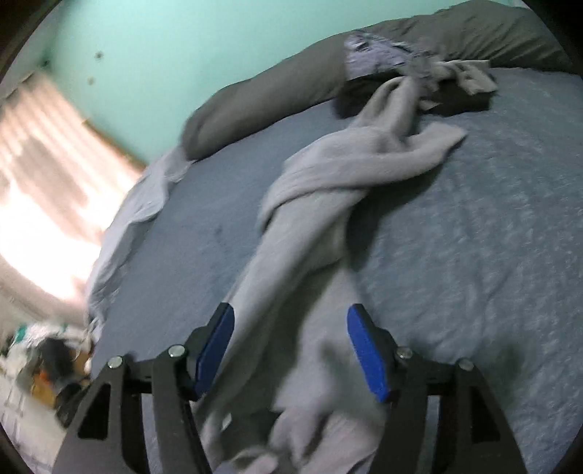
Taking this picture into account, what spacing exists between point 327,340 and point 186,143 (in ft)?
3.432

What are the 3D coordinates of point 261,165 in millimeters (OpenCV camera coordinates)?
(-75, -212, 539)

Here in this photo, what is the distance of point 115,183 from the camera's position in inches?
45.56

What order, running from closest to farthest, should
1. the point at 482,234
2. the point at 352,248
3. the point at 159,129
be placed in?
1. the point at 482,234
2. the point at 352,248
3. the point at 159,129

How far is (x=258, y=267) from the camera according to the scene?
207 mm

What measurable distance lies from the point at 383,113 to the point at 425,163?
144 mm

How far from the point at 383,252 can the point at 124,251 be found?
992 millimetres

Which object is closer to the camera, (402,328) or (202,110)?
(402,328)

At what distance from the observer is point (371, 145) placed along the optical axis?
0.763 feet

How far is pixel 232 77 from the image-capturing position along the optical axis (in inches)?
32.22

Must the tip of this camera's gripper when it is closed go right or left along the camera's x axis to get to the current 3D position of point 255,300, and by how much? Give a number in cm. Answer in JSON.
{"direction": "left", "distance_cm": 3.3}

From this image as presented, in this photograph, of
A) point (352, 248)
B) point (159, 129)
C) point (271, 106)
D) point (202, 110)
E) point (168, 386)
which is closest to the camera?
point (168, 386)

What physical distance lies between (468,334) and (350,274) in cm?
14.1

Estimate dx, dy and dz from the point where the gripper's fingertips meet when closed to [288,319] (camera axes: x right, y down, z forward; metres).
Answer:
(-0.004, 0.038, 0.099)

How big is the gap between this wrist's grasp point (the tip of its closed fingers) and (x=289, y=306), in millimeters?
106

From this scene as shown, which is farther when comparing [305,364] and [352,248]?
[352,248]

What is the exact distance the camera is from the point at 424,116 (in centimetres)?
31.8

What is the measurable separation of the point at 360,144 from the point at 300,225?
0.412 feet

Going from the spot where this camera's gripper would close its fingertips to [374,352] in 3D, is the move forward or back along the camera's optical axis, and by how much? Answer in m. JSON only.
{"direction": "back", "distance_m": 0.053}

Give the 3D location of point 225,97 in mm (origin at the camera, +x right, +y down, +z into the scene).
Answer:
(-279, -645, 760)

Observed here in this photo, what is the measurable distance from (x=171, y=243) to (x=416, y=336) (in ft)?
2.092

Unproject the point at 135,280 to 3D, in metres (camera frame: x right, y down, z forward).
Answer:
(-0.544, 0.109, 0.644)

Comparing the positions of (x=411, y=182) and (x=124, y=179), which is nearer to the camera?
(x=411, y=182)

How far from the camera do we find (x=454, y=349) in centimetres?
13.9

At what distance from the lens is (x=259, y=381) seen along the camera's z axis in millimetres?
207

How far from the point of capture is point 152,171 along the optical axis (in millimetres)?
1131

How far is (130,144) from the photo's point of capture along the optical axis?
117.3 centimetres
